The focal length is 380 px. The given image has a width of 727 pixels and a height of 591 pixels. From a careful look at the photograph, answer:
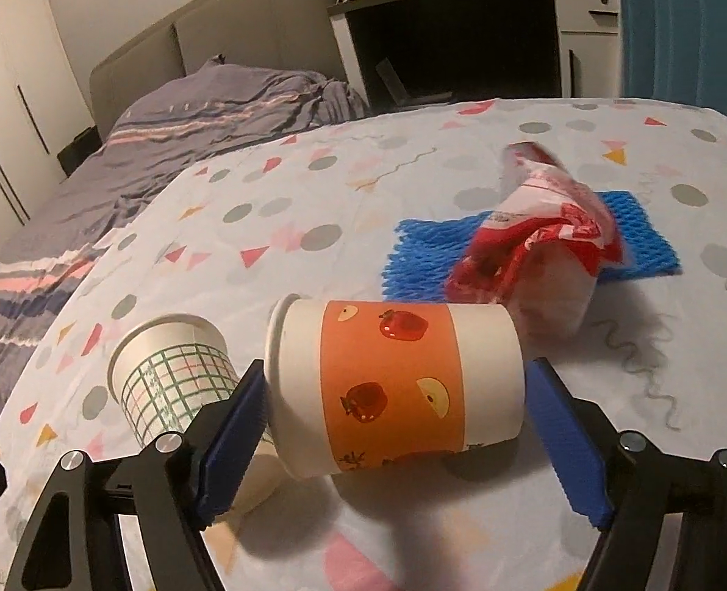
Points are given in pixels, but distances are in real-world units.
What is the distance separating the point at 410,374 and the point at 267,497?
0.328 feet

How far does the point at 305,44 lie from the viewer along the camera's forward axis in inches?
50.40

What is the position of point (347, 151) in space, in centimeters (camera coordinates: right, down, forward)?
(-1.9, -15.5, 39.0)

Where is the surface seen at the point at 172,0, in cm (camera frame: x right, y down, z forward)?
(-113.1, -159.7, 142.3)

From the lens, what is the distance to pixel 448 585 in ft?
0.357

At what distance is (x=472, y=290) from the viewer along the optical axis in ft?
0.517

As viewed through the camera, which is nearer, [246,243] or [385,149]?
[246,243]

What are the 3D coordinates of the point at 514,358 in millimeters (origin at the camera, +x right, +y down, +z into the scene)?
(49, 21, 116)

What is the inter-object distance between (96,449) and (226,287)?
0.160 m

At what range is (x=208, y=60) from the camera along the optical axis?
4.569ft

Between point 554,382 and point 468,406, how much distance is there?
0.029 m

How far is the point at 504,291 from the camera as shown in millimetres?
143

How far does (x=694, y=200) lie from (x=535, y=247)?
208 mm

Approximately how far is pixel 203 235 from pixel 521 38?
126.7 centimetres

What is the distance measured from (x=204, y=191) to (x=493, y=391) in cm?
43.6

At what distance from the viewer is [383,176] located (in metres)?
0.326

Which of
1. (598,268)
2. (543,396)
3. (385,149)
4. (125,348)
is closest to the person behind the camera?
(543,396)

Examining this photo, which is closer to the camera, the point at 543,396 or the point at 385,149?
the point at 543,396

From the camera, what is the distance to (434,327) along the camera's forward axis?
4.85 inches

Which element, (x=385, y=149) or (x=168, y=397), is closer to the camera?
(x=168, y=397)

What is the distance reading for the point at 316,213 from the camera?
1.027 ft

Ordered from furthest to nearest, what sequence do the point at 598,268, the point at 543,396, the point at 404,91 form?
the point at 404,91, the point at 598,268, the point at 543,396

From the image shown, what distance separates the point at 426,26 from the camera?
3.839ft
